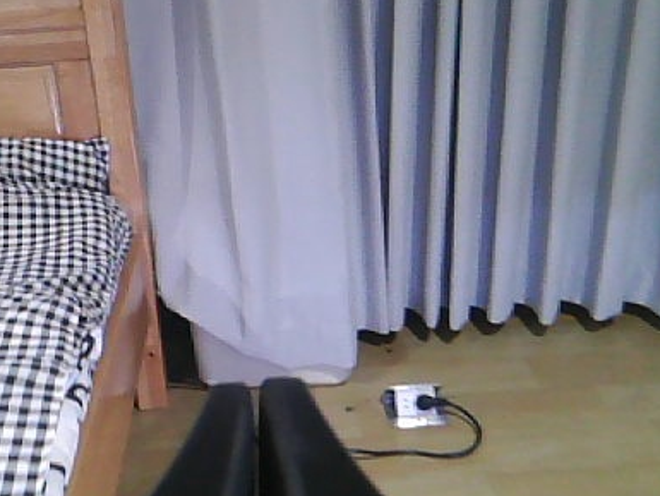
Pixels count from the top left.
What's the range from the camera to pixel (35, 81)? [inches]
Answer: 57.5in
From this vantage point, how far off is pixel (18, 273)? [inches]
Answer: 44.8in
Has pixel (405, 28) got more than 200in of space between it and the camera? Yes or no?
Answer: no
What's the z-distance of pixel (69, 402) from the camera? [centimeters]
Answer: 91.6cm
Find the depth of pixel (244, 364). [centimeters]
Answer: 175.1cm
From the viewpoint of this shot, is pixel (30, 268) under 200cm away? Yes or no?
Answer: yes
